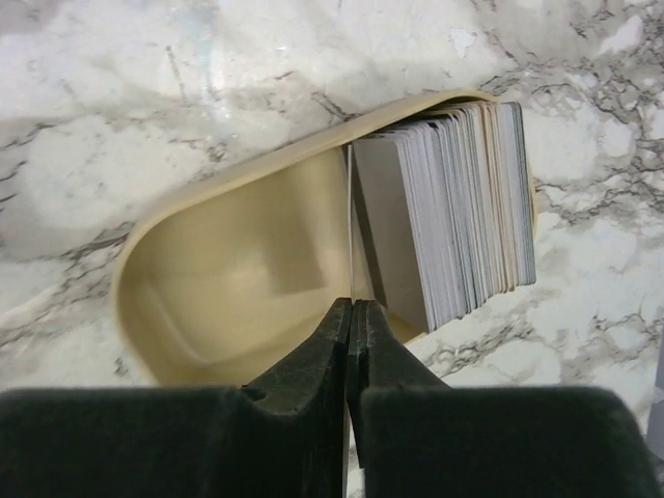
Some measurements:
the beige oval tray seen at (x=224, y=270) camera distance: 21.5 cm.
camera range to point (x=342, y=102): 21.5 cm.
nearer of point (x=201, y=225) and point (x=596, y=301): Point (x=201, y=225).
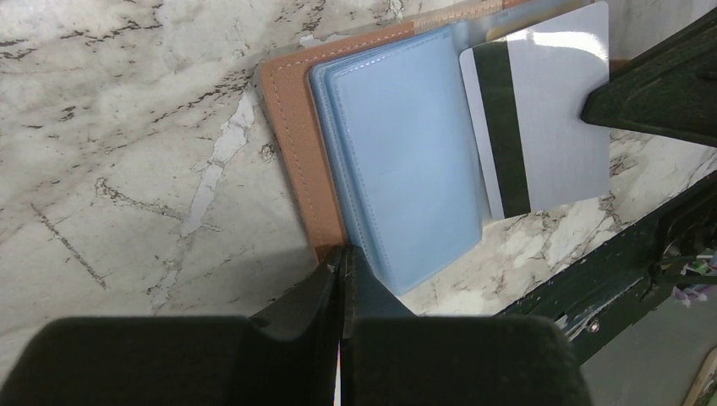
point (x=588, y=315) camera distance: 29.5 cm.
camera range to point (x=178, y=161): 11.3 cm.
nearer of point (x=534, y=130) and the tan leather card holder seen at (x=292, y=144): The tan leather card holder seen at (x=292, y=144).
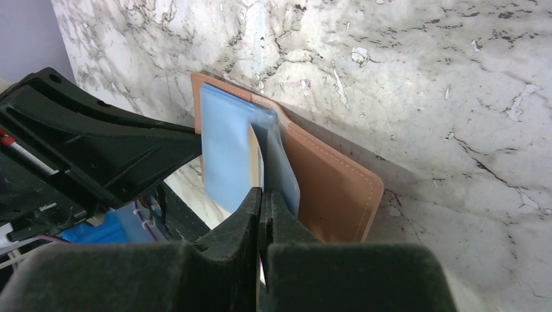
point (x=326, y=140) camera distance: 14.9 cm.
camera range to the holder seen at (x=326, y=188): 15.0 cm.
nearer of point (x=258, y=37) and point (x=516, y=155): Point (x=516, y=155).
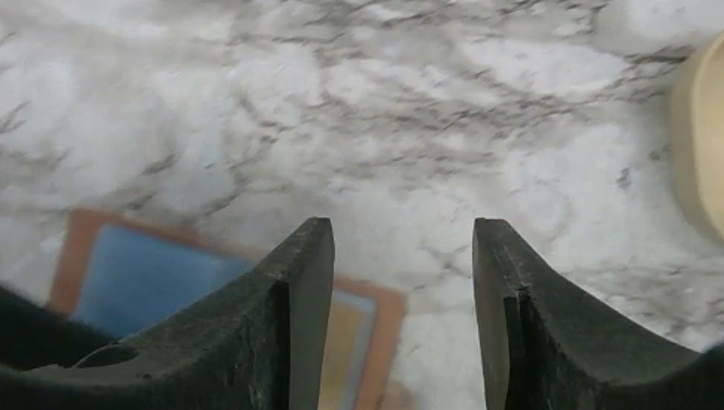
point (x=510, y=17) camera distance: 28.7 cm.
camera range to point (x=130, y=196): 32.2 cm.
nearer of point (x=243, y=401) and point (x=152, y=233): Point (x=243, y=401).
